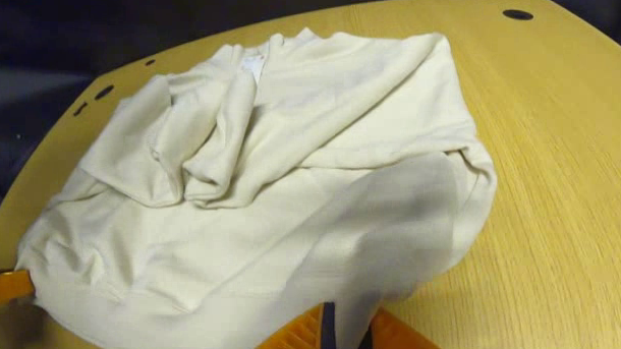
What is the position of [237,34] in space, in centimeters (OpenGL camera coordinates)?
(-15.3, 32.0, -59.4)

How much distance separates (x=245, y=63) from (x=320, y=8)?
24.3 cm

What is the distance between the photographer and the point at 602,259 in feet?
0.490

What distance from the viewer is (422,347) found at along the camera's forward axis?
0.094 metres

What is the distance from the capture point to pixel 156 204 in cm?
29.2

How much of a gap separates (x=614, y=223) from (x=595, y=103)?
17.3 cm

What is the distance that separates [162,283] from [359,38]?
0.411m

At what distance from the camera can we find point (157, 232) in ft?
0.895

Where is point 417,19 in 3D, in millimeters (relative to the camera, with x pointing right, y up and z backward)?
(175, 294, -467)

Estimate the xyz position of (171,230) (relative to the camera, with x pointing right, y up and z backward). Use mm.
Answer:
(-126, -57, -271)

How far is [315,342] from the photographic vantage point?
10.4 cm

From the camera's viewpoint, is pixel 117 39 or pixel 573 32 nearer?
pixel 573 32

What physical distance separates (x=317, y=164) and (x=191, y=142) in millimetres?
120

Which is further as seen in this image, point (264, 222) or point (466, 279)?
point (264, 222)

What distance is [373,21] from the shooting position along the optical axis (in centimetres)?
49.5

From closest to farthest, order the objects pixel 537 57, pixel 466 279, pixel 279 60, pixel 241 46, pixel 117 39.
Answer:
pixel 466 279, pixel 537 57, pixel 279 60, pixel 241 46, pixel 117 39

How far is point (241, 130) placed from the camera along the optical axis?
0.956ft

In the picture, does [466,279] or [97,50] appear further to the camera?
[97,50]

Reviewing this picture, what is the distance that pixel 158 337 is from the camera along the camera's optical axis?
183mm

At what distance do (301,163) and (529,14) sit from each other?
1.695 feet

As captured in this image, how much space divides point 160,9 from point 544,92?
2.225ft

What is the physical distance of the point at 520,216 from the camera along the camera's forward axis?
197mm

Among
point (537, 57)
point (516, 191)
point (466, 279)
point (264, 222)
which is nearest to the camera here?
point (466, 279)
